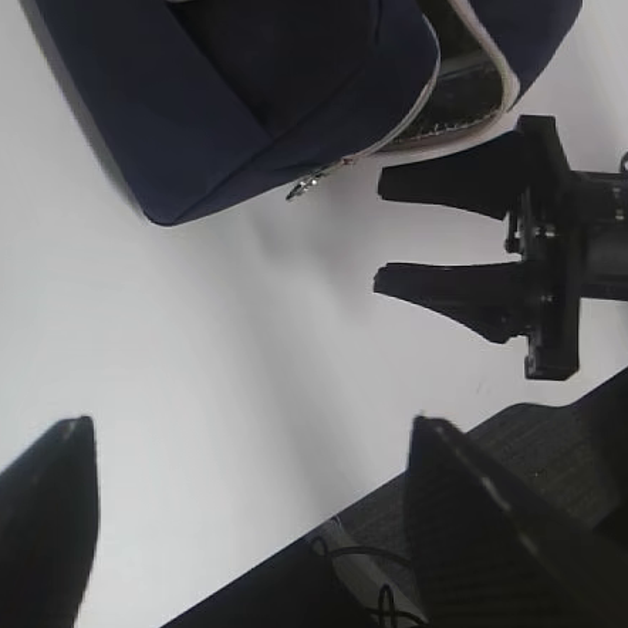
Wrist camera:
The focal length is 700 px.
**vertical offset, wrist-cam image, gripper line to the bag seen at 246,90
In inches, please. Answer in a sentence.**
The up/down move of the end effector in its own frame that lines it up with the bag seen at 246,90 is 1.7 inches up.

**How far forward until the jaws are level with the bag seen at 246,90? In inches, please. Answer in a sentence.**
Along where the gripper points, the separation between its tips and the bag seen at 246,90 is 8.1 inches.

